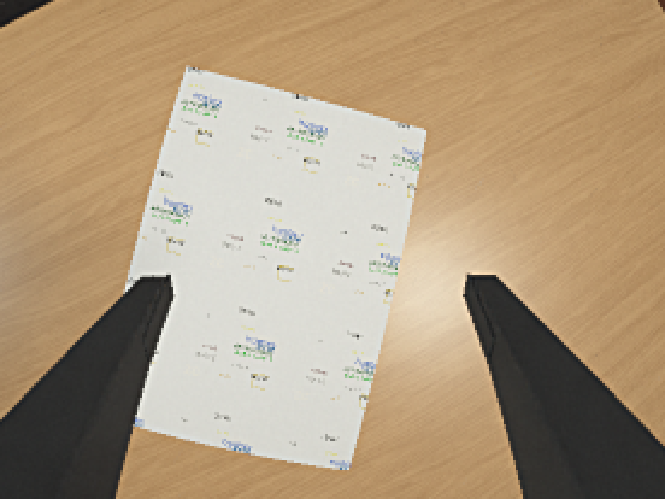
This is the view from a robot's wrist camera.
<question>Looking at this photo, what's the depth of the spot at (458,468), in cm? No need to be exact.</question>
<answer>44 cm</answer>
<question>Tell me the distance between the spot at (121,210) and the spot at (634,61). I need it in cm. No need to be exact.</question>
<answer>53 cm</answer>
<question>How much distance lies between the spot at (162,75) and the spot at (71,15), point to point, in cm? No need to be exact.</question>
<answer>11 cm</answer>
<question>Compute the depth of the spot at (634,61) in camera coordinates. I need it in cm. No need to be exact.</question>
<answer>48 cm</answer>
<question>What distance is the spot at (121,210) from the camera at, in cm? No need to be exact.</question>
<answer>40 cm</answer>
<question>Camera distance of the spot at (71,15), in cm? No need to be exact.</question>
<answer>39 cm</answer>
